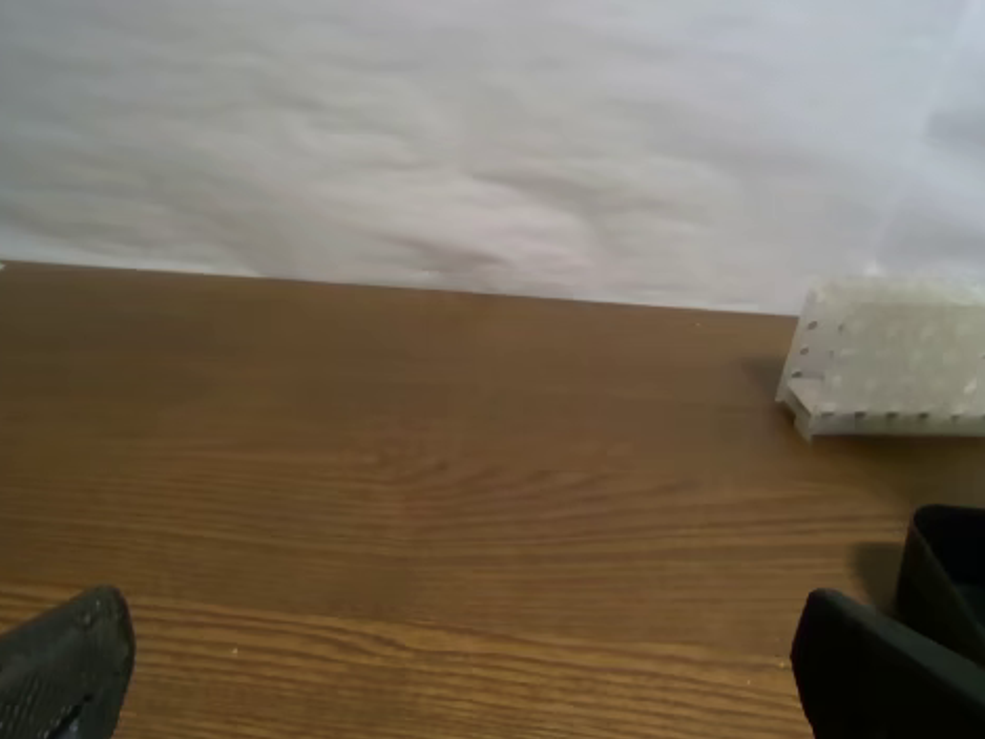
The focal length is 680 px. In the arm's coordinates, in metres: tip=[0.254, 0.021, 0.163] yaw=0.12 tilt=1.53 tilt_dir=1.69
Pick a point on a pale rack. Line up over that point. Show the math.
Pale rack: at (937, 362)
Going straight down, the gripper lands: below the picture
Gap right in the picture ≈ 0.284 m
Gap up in the picture ≈ 0.326 m
Picture right, in the arm's axes = (cos(yaw), sin(yaw)) = (cos(0.12), sin(0.12)) = (0.993, 0.120)
Picture up, in the arm's axes = (-sin(yaw), cos(yaw)) = (-0.120, 0.993)
Move = gap right × picture right + gap up × picture up = 0.284 × (0.993, 0.120) + 0.326 × (-0.120, 0.993) = (0.243, 0.358) m
Goal = tip + move = (0.254, 0.021) + (0.243, 0.358) = (0.497, 0.379) m
Length of the move = √(0.243² + 0.358²) = 0.433 m
Lined up already (within 0.02 m)? 0.433 ≥ 0.02, so no
